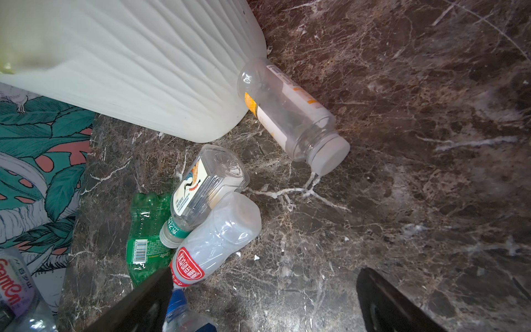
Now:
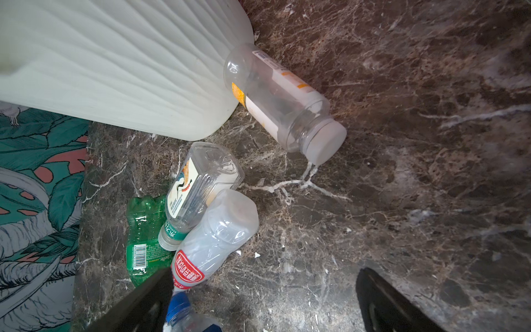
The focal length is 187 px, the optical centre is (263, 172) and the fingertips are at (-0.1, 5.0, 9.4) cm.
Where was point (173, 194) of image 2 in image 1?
[180, 192]
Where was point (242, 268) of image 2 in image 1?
[241, 270]
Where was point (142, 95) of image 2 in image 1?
[161, 96]
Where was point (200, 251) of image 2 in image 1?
[203, 250]
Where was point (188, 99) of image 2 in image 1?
[203, 103]
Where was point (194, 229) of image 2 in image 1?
[198, 228]
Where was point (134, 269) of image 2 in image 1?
[134, 264]
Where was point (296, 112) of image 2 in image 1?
[305, 126]
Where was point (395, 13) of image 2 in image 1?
[399, 44]
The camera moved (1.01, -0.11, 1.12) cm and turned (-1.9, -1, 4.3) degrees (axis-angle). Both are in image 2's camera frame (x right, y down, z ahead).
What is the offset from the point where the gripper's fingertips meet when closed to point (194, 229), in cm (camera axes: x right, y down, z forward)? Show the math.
Match in image 1: (198, 228)
Lens distortion: small
Corrected for the turn = (198, 228) rotated by (1.9, 1, -4.3) degrees = (206, 226)
Shift in x = 206 - 194 = 12 px
Pixels from centre = 206 - 263 = -57 px
Depth = (focal length * move right - pixels from centre * move ahead) / shift = (187 * 1.01 - (-57) * 1.12) / 12 = (188.87 - (-63.84)) / 12 = 252.71 / 12 = 21.1 cm
Right of the camera: about -7.7 cm
Down from the camera: about 6.1 cm
From the fingertips = (right, down, depth) - fingertips = (-7.7, 6.1, 21.1) - (-0.1, 5.0, 9.4) = (-7.6, 1.1, 11.7) cm
Is that point where the fingertips would close? no
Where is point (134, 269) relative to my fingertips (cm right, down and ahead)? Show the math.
Match in image 1: (134, 264)
Lens distortion: small, but non-square pixels can throw off triangulation
Estimated depth: about 26.3 cm
Right of the camera: about -18.2 cm
Down from the camera: about 12.9 cm
From the fingertips = (right, down, depth) - fingertips = (-18.2, 12.9, 26.3) - (-0.1, 5.0, 9.4) = (-18.1, 7.9, 16.9) cm
Is that point where the fingertips would close? no
